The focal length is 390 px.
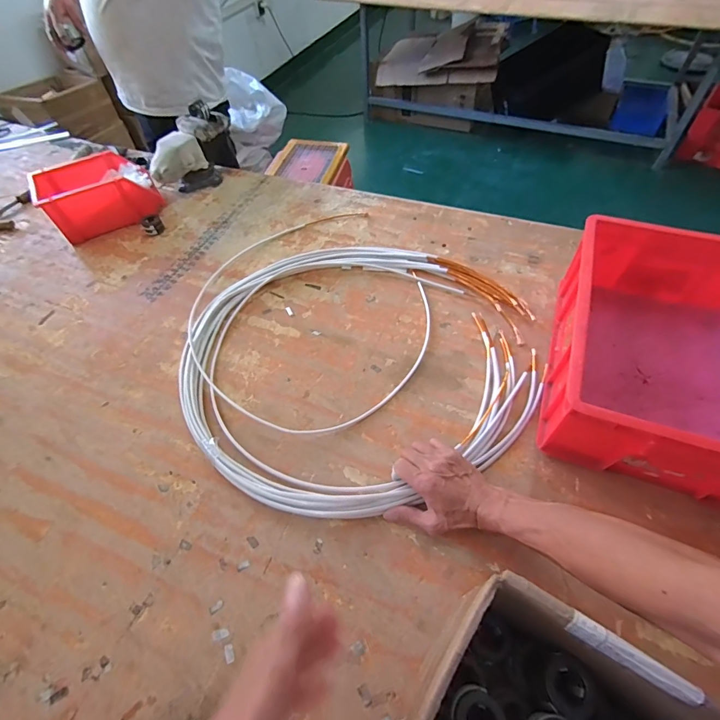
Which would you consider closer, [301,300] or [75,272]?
[301,300]

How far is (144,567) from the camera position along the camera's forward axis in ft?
1.672

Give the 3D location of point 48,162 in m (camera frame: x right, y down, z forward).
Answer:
(-0.922, -0.586, 1.158)

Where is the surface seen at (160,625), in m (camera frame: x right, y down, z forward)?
(-0.243, 0.323, 0.476)

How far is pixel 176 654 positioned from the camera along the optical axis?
18.07 inches

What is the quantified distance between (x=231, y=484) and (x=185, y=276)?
1.615 ft

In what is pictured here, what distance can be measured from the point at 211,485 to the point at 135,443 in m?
0.153

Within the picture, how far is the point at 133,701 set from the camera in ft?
1.422

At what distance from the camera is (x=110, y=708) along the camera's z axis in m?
0.431

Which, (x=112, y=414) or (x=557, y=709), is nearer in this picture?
(x=557, y=709)

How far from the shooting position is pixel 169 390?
67.3 centimetres

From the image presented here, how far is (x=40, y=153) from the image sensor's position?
1.190 m

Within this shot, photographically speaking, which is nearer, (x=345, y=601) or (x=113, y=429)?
(x=345, y=601)

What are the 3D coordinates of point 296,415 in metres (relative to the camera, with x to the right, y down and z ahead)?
(-0.103, 0.090, 0.633)

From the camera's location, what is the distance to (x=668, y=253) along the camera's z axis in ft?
2.177

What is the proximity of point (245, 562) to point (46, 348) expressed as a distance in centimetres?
57.4

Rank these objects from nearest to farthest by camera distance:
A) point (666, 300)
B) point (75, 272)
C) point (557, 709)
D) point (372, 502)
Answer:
1. point (557, 709)
2. point (372, 502)
3. point (666, 300)
4. point (75, 272)

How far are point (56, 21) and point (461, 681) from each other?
1832 millimetres

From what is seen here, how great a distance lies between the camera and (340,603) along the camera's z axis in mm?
482

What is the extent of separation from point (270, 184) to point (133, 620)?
3.193 ft

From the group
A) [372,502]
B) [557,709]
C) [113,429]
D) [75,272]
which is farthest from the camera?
[75,272]

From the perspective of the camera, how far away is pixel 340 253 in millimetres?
860

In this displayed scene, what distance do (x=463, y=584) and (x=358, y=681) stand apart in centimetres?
16.2
